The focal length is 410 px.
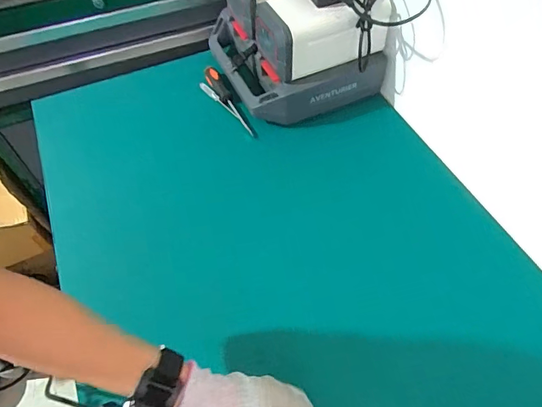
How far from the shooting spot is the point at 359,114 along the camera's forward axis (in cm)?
73.3

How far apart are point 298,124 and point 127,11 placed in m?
0.40

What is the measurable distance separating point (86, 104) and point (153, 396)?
617 millimetres

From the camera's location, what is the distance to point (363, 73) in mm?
692

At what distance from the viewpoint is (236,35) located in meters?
0.79

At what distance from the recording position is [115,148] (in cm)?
82.0

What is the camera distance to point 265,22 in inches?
25.29

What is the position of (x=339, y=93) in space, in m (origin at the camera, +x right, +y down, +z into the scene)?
(0.117, -0.186, 0.704)

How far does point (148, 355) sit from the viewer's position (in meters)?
0.37

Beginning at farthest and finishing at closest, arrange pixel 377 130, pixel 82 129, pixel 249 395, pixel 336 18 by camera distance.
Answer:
pixel 82 129, pixel 377 130, pixel 336 18, pixel 249 395

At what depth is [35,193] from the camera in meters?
1.01

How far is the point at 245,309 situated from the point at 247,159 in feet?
1.04

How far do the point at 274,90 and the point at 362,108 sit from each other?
0.17 meters

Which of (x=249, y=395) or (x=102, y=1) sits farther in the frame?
(x=102, y=1)

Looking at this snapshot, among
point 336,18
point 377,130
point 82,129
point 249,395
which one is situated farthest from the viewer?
point 82,129

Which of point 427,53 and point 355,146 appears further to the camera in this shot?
point 355,146

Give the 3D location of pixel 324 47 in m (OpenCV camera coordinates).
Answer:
(0.082, -0.239, 0.635)

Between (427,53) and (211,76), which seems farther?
(211,76)

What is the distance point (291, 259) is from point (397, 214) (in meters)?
0.24

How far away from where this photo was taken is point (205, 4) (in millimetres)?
837

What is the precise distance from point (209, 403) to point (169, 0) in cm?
73.0

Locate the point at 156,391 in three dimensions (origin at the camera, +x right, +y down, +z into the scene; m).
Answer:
(-0.099, 0.163, 0.358)

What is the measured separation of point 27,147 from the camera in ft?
3.02
